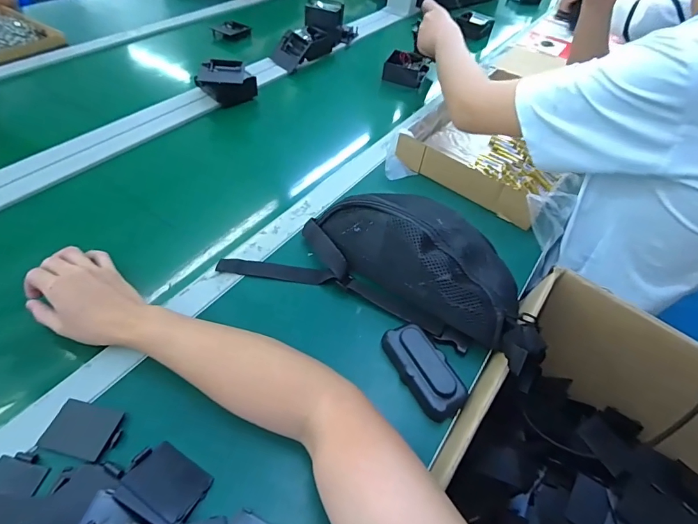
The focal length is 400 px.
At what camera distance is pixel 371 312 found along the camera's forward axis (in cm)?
48.6

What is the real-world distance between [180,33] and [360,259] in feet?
3.08

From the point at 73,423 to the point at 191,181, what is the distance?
536mm

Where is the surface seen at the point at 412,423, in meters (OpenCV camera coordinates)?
(0.065, 0.164, 0.410)

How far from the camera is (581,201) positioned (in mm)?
607

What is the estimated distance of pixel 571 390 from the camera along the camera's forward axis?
596 millimetres

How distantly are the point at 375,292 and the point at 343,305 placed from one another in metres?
0.04

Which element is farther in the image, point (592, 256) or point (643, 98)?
point (592, 256)

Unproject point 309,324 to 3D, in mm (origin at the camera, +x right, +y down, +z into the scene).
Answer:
(-48, 77, 490)

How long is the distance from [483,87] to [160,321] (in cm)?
57.8

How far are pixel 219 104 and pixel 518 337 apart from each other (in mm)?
679

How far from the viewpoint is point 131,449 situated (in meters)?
0.37

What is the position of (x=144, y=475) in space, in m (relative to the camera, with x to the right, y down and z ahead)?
(-0.176, 0.184, 0.346)

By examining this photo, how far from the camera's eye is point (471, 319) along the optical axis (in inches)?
18.00

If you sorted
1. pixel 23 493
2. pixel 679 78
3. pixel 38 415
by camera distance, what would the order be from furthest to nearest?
pixel 679 78 > pixel 38 415 > pixel 23 493

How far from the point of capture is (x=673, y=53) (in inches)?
17.55

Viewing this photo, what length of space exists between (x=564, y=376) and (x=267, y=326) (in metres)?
0.44

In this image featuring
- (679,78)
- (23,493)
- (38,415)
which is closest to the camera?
(23,493)

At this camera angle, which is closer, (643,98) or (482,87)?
(643,98)

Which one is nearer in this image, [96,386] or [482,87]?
[96,386]

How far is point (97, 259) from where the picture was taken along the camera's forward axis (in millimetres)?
462

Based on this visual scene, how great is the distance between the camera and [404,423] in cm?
41.2

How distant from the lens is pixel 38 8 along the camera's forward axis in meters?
1.46
